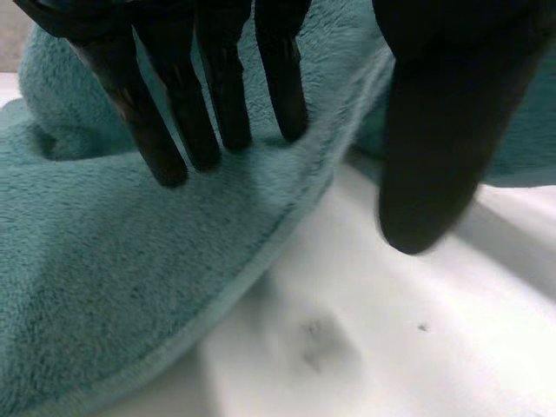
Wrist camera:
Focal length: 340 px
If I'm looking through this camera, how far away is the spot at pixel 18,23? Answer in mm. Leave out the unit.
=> 563
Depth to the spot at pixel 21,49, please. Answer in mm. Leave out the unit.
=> 583
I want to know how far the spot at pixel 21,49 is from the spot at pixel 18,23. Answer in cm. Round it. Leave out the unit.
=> 4
